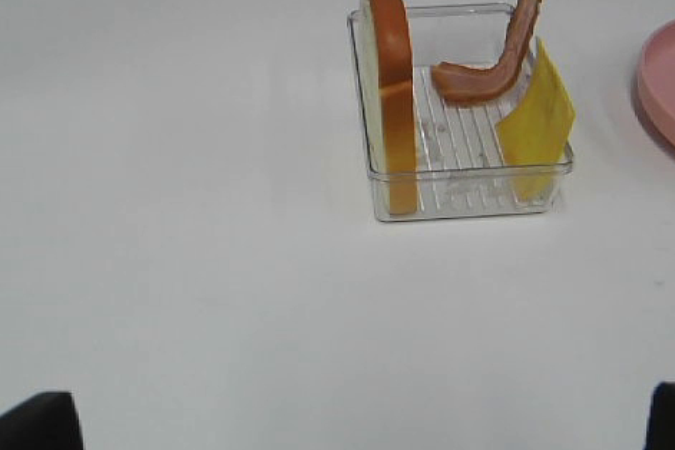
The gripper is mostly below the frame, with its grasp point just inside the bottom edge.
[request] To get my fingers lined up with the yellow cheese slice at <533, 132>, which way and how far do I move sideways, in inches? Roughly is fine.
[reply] 5 inches to the right.
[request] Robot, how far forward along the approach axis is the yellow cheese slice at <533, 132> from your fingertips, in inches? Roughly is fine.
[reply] 15 inches.
